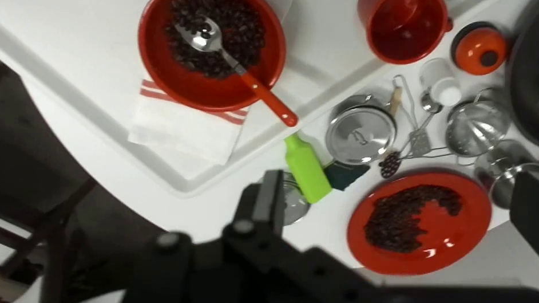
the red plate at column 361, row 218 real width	23.8 centimetres.
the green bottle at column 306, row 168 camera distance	57.9 centimetres.
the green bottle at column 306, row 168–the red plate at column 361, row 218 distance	15.2 centimetres.
